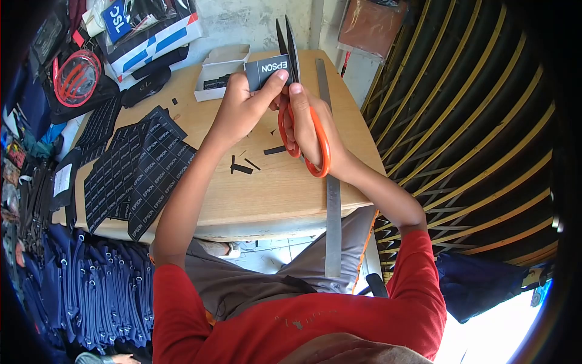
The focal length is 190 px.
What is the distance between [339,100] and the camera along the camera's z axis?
424mm

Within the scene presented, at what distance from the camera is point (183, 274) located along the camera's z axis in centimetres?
24.7

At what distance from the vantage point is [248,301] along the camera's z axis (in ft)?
1.314

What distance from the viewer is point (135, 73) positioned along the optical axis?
17.52 inches

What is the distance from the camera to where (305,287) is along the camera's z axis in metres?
0.407

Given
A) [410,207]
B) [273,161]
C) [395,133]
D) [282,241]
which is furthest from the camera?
[282,241]

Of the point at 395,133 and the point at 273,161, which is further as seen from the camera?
the point at 395,133

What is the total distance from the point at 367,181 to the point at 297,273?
0.350m

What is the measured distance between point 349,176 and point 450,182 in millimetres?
529

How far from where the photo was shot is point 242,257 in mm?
978

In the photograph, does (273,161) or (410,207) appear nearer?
(410,207)

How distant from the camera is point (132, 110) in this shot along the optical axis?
17.56 inches

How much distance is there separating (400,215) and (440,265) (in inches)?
16.62

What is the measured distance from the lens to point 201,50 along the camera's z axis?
54.1cm

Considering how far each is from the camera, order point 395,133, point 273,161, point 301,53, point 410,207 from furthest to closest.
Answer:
point 395,133, point 301,53, point 273,161, point 410,207

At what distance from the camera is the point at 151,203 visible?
32.3cm

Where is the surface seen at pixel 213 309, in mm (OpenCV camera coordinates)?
(-181, 341, 395)

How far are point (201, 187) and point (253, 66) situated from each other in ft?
0.592

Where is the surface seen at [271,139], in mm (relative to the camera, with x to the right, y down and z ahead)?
(-19, -93, 380)

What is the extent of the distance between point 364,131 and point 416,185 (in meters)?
0.540

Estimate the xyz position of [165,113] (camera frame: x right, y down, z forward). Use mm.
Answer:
(-323, -197, 426)

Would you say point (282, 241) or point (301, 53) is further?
point (282, 241)

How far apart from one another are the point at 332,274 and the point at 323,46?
0.736 meters
